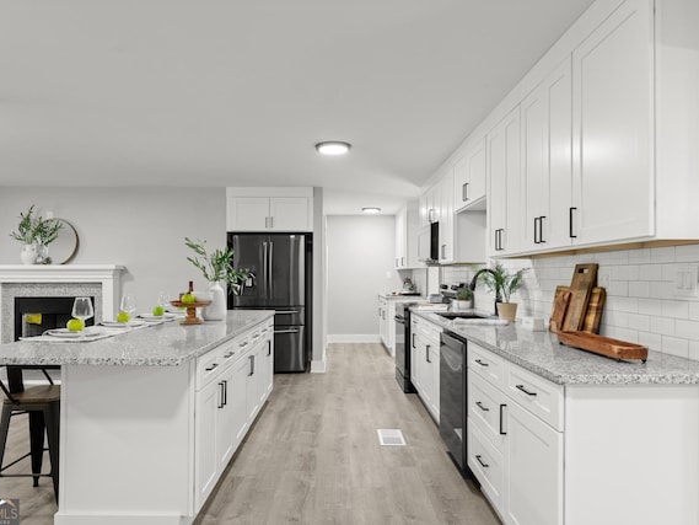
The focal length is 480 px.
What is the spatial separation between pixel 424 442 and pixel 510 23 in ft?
9.25

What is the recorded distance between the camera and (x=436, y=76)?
2874 millimetres

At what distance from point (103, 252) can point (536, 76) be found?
18.6 feet

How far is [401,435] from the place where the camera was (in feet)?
12.4

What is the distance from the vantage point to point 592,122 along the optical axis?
6.93 ft

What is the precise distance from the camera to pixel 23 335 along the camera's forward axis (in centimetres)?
609

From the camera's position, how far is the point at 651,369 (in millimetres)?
1779

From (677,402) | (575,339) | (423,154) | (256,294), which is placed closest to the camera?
(677,402)

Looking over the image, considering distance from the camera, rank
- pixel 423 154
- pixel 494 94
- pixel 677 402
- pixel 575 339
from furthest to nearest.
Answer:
pixel 423 154 > pixel 494 94 > pixel 575 339 > pixel 677 402

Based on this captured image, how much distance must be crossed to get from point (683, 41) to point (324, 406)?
152 inches

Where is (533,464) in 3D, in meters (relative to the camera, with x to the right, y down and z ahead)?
(0.73, 0.80, 1.93)

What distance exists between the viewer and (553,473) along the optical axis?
175cm

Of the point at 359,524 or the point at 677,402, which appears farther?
the point at 359,524

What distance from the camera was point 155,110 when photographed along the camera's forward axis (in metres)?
3.38

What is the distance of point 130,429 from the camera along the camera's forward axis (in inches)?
86.5

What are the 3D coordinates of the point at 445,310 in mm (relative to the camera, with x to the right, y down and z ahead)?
(945, 474, 4799)

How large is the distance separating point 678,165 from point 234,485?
2746mm

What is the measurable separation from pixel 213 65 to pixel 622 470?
268 centimetres

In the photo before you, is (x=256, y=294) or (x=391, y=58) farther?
(x=256, y=294)

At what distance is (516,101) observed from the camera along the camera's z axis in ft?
9.80

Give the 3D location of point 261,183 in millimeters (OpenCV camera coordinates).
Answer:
(-1118, -992, 6045)

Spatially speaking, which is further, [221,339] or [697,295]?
[221,339]

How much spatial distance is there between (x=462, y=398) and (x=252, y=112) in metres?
2.41
